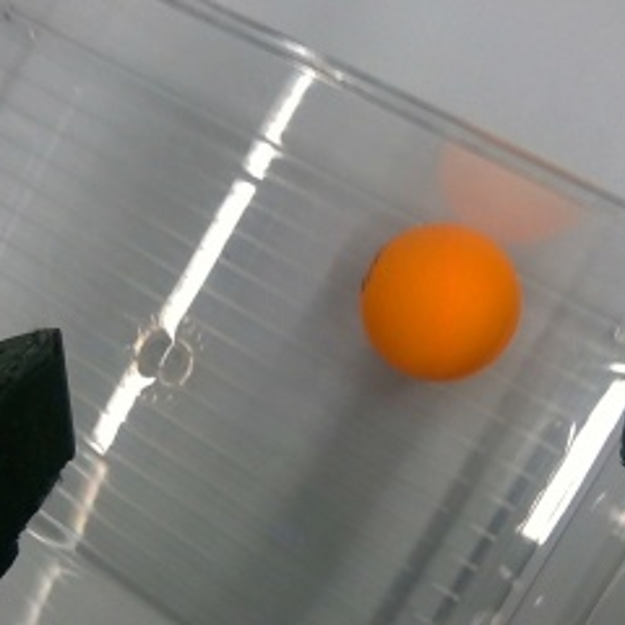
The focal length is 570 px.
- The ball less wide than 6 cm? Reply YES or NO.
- YES
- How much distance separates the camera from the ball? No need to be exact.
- 13 cm
